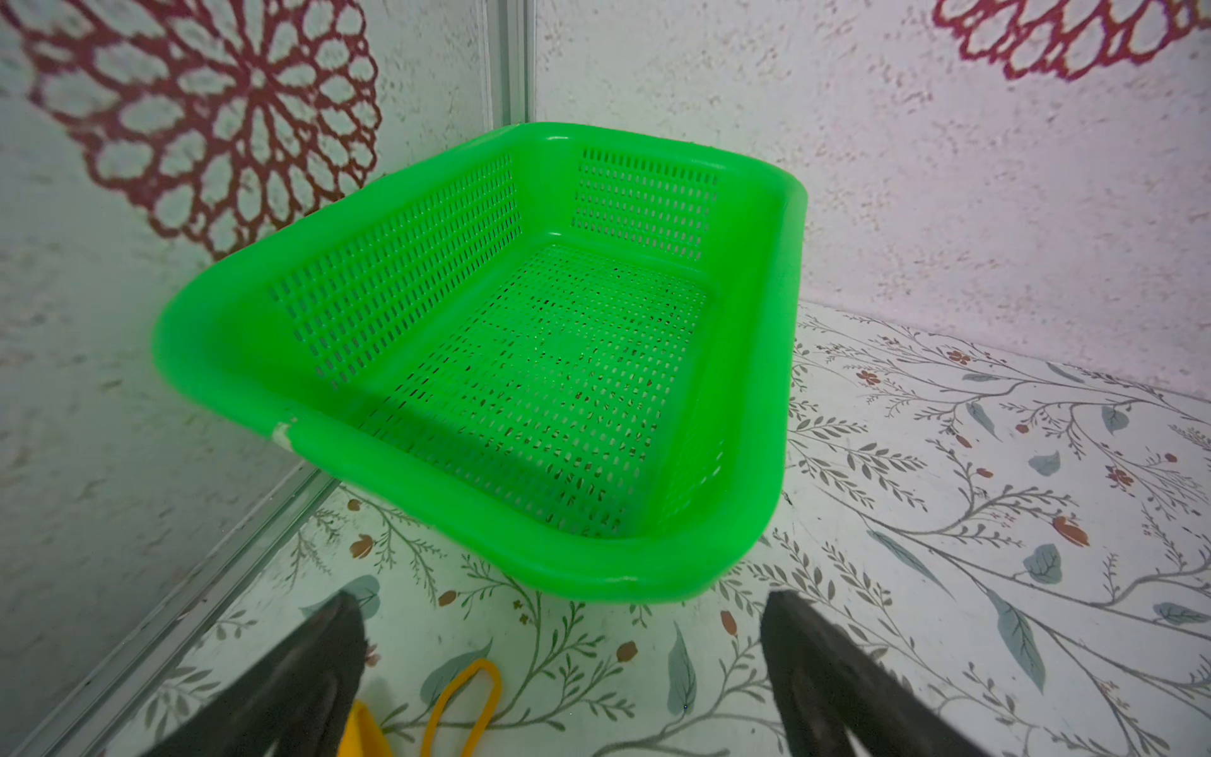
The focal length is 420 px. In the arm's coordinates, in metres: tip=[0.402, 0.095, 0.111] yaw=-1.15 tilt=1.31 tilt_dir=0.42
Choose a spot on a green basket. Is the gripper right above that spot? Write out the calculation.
Green basket: pixel (511, 337)
Going straight down, the gripper lands at: (561, 733)
Offset right in the image ≈ -0.041 m
Offset up in the image ≈ 0.222 m
Image right, in the arm's axes = (cos(yaw), sin(yaw)) = (cos(-1.15), sin(-1.15)) = (0.408, -0.913)
Image up, in the arm's axes = (-sin(yaw), cos(yaw)) = (0.913, 0.408)
Move = offset right · image right + offset up · image up = -0.041 · (0.408, -0.913) + 0.222 · (0.913, 0.408) = (0.186, 0.128) m
New position = tip + move = (0.402, 0.095) + (0.186, 0.128) = (0.588, 0.223) m
Distance to move = √(0.186² + 0.128²) = 0.226 m
Lined up (within 0.02 m)? 0.226 ≥ 0.02, so no
